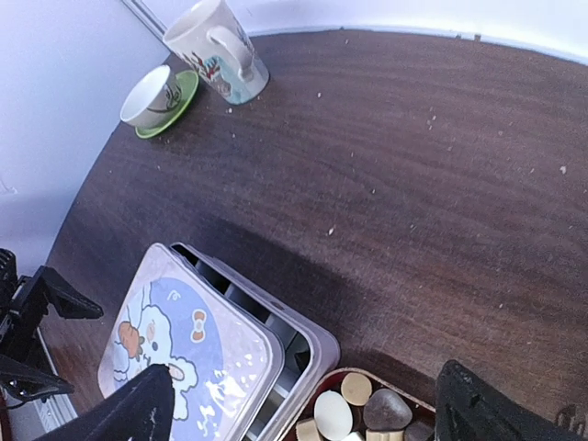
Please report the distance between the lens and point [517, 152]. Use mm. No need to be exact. 230
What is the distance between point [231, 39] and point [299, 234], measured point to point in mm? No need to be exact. 219
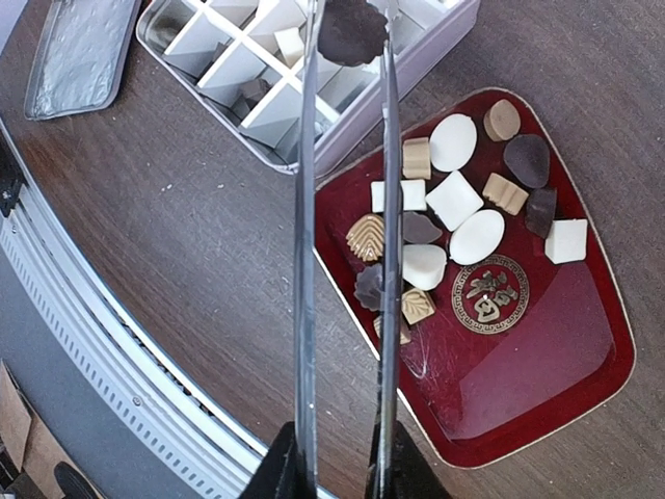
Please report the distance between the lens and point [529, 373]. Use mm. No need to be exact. 221
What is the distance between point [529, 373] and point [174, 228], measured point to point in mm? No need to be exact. 298
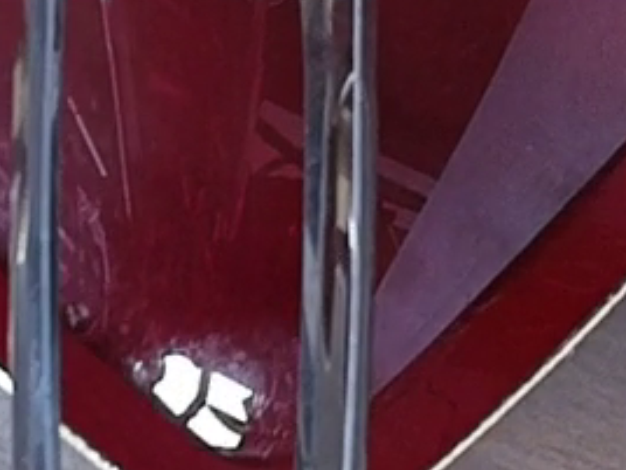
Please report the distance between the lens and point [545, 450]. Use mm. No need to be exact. 172
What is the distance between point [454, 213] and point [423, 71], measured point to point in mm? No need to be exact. 28
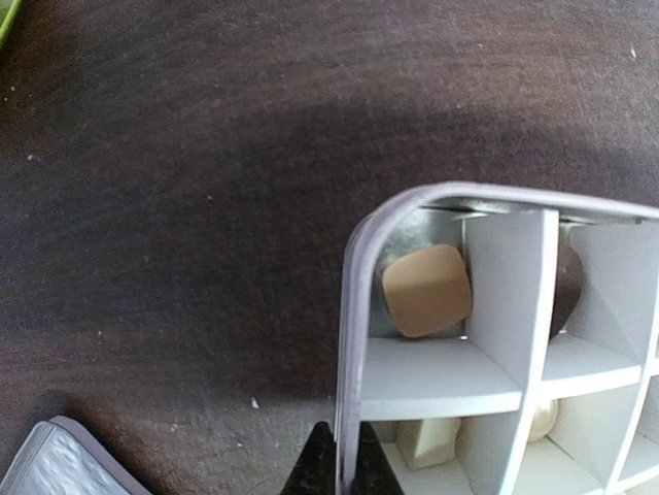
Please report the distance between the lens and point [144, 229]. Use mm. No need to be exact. 117
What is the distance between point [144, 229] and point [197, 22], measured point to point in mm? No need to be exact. 88
